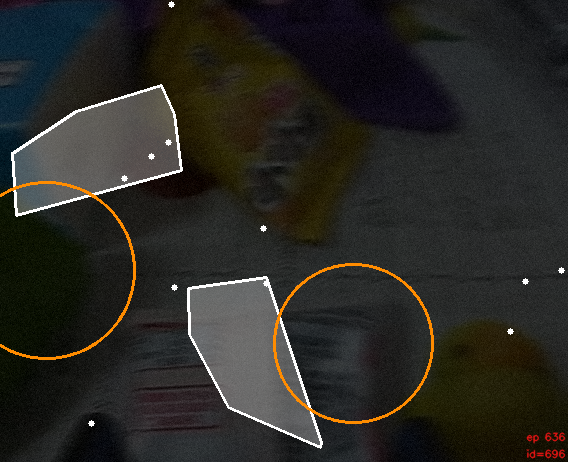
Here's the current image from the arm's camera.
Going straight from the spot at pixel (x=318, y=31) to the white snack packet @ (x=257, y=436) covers 6.1 inches.
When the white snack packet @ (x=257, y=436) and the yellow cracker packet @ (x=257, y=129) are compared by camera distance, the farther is the yellow cracker packet.
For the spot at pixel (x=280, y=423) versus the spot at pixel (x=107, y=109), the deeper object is the spot at pixel (x=107, y=109).
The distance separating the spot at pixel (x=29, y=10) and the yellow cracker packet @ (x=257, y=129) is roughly 4.0 inches.
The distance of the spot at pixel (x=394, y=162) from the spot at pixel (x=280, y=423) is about 4.8 inches.
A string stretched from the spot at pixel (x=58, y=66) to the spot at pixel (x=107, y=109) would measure 1.5 inches.
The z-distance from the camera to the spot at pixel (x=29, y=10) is 6.6 inches.
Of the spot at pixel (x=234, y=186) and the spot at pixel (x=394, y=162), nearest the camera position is the spot at pixel (x=234, y=186).
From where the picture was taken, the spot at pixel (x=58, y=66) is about 5.5 inches away.
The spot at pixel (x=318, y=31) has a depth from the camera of 7.7 inches.
